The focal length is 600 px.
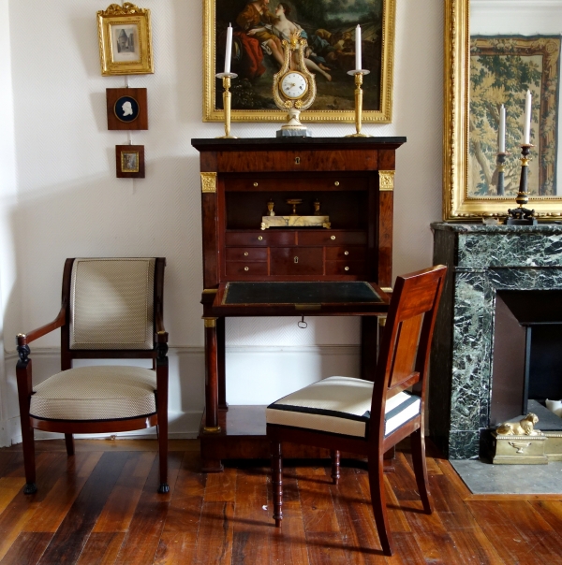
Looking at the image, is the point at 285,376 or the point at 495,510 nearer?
the point at 495,510

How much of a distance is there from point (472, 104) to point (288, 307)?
4.83 feet

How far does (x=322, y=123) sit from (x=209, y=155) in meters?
0.68

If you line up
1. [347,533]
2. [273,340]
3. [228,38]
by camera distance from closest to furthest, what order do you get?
[347,533], [228,38], [273,340]

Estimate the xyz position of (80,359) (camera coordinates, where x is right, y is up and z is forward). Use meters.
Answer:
(-1.03, -0.40, 3.07)

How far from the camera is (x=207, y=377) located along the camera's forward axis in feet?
8.73

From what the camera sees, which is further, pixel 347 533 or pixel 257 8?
pixel 257 8

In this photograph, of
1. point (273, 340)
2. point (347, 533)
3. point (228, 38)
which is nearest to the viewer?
point (347, 533)

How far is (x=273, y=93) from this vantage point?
278 centimetres

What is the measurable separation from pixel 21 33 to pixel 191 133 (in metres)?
0.95

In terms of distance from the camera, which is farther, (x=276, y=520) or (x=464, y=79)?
(x=464, y=79)

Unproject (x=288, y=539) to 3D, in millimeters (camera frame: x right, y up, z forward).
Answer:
(29, -936, 2180)

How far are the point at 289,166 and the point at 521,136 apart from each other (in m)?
1.21

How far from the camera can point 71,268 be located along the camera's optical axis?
289cm

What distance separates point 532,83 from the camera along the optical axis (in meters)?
2.91

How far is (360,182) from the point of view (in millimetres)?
2816

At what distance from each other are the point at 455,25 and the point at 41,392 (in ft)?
8.20

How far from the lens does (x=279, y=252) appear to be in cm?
280

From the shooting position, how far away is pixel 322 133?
9.82 feet

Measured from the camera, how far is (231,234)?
2785 mm

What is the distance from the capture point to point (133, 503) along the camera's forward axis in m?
2.45

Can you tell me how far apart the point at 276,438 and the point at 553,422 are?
1.52m

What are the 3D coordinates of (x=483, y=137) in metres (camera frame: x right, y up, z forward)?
(1.00, 0.71, 2.96)
